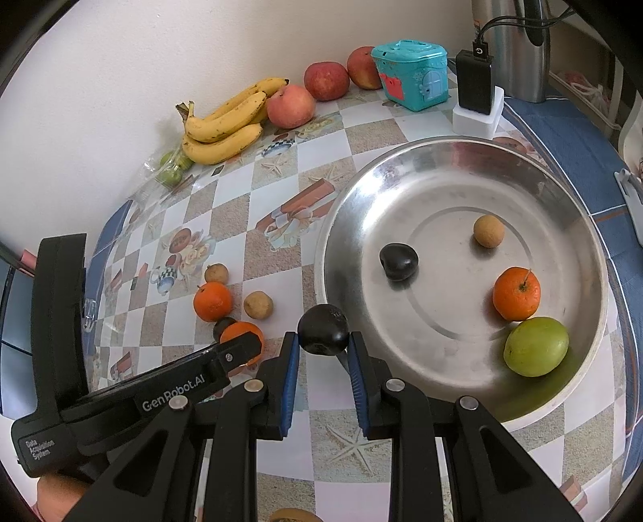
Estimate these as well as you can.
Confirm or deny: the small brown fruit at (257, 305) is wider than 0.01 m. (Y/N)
Y.
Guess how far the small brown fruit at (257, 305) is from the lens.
Approx. 0.199 m.
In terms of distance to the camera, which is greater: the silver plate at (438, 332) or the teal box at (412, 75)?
The teal box.
